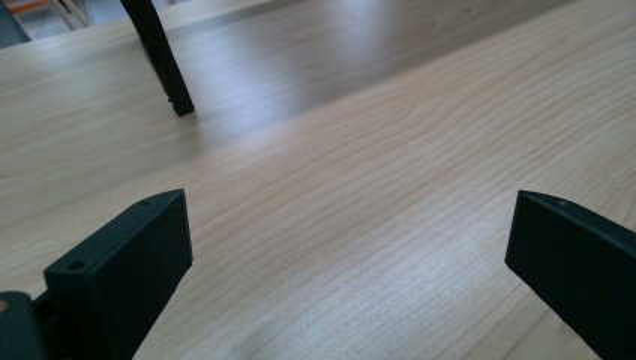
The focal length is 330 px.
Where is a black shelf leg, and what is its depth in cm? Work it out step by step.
Position in the image: (161, 57)
Opposite edges: (148, 60), (170, 49)
Apparent size = √((170 - 148)² + (60 - 49)²) = 25 px
True size ≈ 1.9 cm
Depth = focal length × true size / apparent size = 330 × 1.9 / 25 = 25.1 cm
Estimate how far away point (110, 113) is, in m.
0.304
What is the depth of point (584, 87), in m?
0.268
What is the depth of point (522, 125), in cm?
24.4
